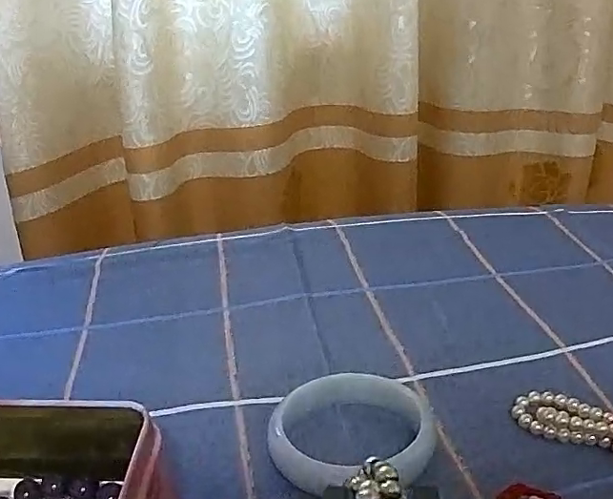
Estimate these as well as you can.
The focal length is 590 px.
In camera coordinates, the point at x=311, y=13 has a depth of 0.756 m.
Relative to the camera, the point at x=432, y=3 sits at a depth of 0.736 m.
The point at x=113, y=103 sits 0.744 m from the camera.
